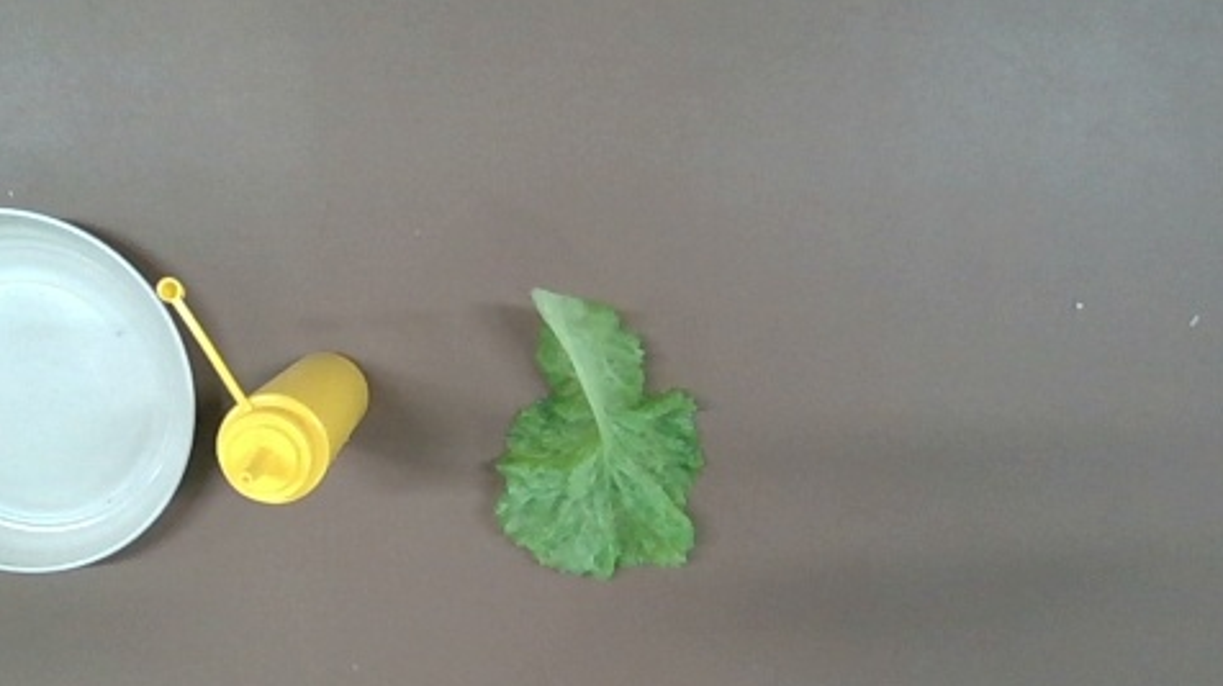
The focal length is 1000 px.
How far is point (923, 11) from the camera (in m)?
0.507
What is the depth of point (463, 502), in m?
0.566
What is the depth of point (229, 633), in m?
0.585
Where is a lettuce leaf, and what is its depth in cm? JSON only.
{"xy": [597, 453], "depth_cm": 53.8}
